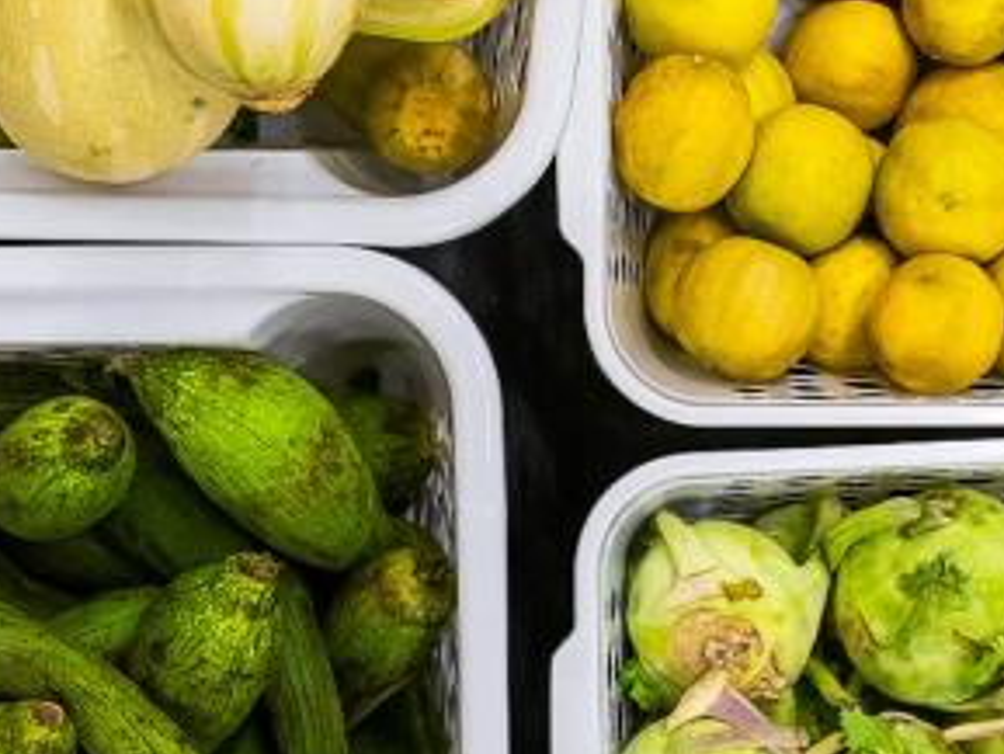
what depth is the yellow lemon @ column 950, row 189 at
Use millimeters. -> Its depth is about 1054 millimeters.
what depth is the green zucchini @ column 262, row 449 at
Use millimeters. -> Its depth is about 937 millimeters.
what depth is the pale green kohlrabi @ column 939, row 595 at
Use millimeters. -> Its depth is about 978 millimeters.
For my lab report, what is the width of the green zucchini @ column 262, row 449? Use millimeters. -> Somewhere near 49 millimeters.
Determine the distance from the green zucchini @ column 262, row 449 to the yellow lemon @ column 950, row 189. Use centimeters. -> It's about 28.0 centimeters.
